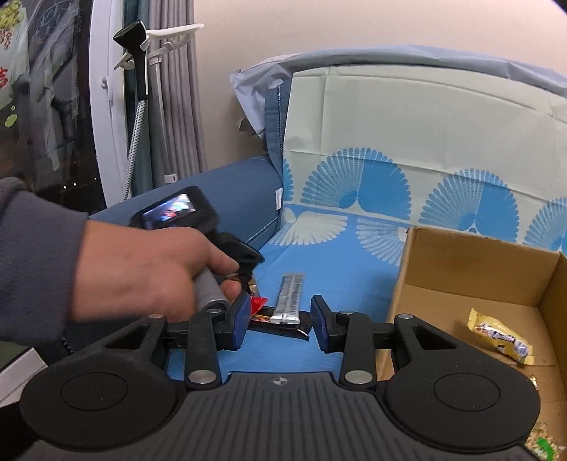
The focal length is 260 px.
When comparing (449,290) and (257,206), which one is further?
(257,206)

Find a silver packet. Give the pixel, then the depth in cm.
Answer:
(291, 298), 39.3 cm

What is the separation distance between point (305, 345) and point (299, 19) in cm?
93.3

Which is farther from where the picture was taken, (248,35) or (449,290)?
(248,35)

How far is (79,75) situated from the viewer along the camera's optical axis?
2.302 feet

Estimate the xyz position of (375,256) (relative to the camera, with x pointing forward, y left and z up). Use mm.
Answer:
(521, -196, -42)

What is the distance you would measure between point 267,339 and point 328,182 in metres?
0.428

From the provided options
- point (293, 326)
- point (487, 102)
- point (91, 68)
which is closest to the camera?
point (293, 326)

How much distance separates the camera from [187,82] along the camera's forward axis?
2.878 ft

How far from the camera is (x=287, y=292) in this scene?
1.345 ft

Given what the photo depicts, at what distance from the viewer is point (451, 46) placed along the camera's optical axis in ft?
1.632

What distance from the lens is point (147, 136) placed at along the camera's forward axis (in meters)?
0.758

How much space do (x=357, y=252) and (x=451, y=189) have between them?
0.275 m

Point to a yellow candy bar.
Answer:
(501, 340)

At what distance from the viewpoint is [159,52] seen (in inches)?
23.12

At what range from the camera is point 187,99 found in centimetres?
89.7

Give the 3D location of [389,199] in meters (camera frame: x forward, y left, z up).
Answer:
(0.586, -0.259, 0.088)

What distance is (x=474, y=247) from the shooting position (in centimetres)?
30.4

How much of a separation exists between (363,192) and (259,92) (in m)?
0.426

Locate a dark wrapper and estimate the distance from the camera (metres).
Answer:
(280,328), 0.346 metres
